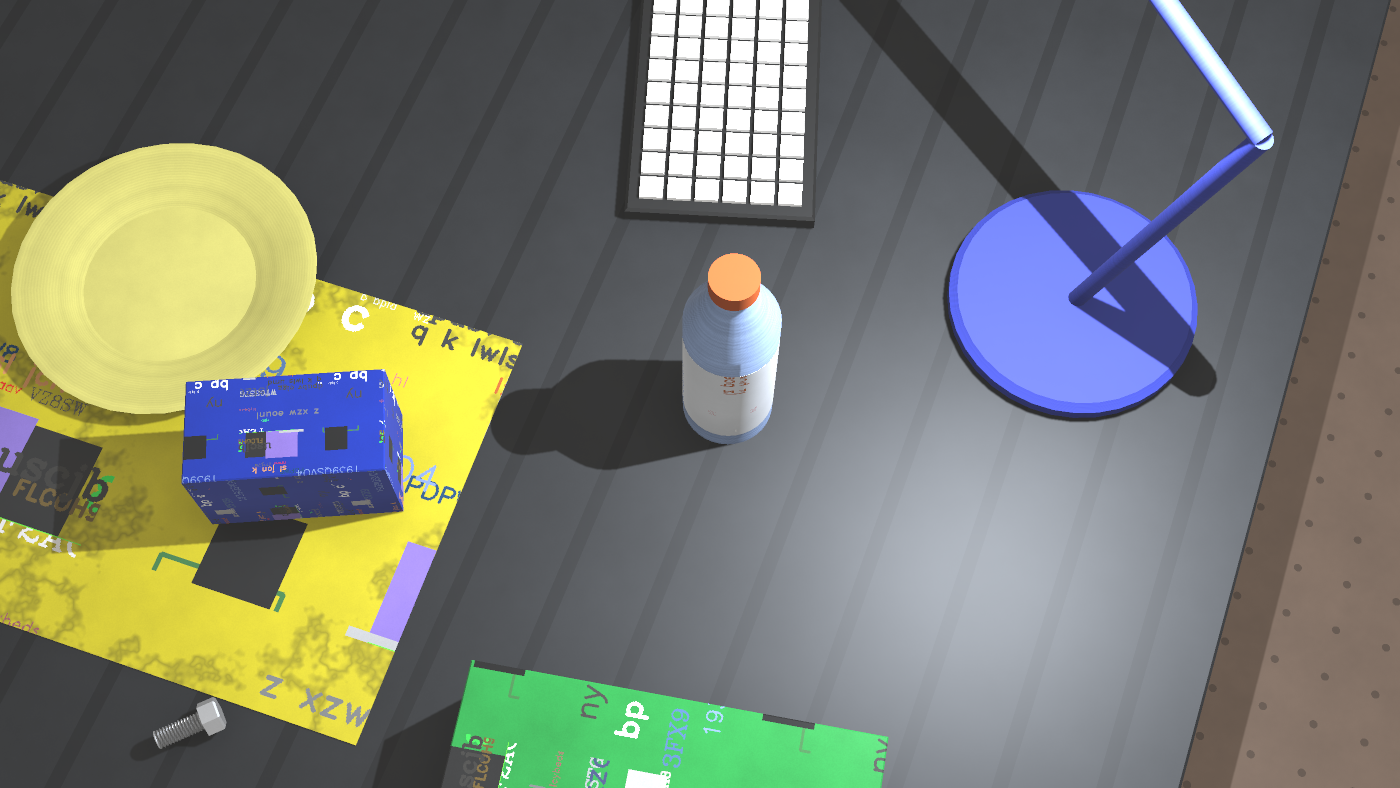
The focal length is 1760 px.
### depth of the box seen at (293, 446)
[centimeters] Number only.
106

### Could you estimate how far pixel (1061, 93) is from the camera in centimeters? Number only.
125

### I'd like the distance from the camera to the bottle seen at (730, 352). [centimeters] Number only.
102

### How far off is the plate seen at (163, 276) from whoever took this picture in centimeters? Number only.
119

### Along the viewing direction, how far away is the bolt seen at (193, 724) in centimeters? Number only.
106

### I'd like the distance from the camera to pixel (20, 319). [centimeters] Number only.
116

### How far is the plate seen at (163, 276) away from the bolt seen at (193, 724) in centimeters? Number only.
31

### Need depth of pixel (116, 311) from the camera. [centimeters] Number only.
117

